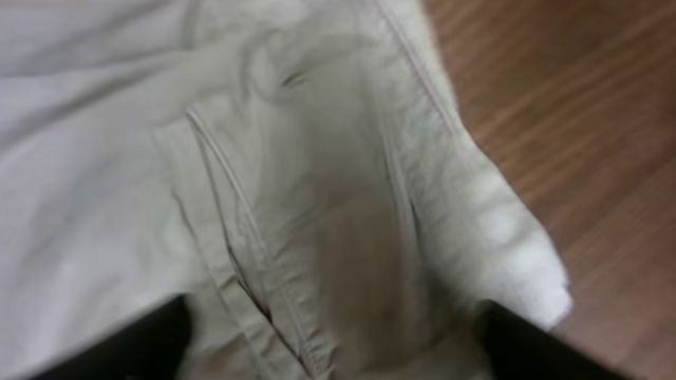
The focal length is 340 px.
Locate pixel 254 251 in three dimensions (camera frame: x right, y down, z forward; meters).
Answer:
(-0.046, 0.033, 0.187)

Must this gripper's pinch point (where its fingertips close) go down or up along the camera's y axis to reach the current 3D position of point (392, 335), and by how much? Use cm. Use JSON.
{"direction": "down", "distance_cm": 4.9}

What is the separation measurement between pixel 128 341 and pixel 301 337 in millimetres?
136

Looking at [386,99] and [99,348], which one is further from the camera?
[386,99]

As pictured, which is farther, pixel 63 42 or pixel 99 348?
pixel 63 42

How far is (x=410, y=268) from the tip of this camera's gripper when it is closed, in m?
0.105

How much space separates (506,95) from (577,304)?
0.429ft

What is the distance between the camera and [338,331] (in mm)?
193

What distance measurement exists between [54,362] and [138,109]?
0.150m

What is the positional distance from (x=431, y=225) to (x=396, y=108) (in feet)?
0.220

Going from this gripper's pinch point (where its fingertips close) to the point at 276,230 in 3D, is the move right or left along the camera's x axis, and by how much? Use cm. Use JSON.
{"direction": "left", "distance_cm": 3.3}

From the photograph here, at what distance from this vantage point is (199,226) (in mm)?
184

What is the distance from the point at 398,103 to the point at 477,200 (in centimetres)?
6.9

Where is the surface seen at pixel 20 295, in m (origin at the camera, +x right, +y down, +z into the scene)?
(-0.176, 0.058, 0.188)

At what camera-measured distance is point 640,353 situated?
205 mm

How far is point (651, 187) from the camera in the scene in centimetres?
19.8

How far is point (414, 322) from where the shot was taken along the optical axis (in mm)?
196

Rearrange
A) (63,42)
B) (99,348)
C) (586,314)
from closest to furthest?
(99,348), (63,42), (586,314)

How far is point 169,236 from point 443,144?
157 mm

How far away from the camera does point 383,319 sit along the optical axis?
195 mm

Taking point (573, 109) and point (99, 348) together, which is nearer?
point (99, 348)

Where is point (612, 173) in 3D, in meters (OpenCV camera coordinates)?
(0.158, -0.010, 0.197)

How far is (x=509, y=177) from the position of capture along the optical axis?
195 millimetres

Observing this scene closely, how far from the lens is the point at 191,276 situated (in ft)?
0.611

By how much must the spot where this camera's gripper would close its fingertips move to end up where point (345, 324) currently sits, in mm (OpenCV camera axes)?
(5, 42, 98)

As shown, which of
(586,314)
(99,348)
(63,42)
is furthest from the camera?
(586,314)

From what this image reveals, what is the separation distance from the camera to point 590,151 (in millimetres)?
195
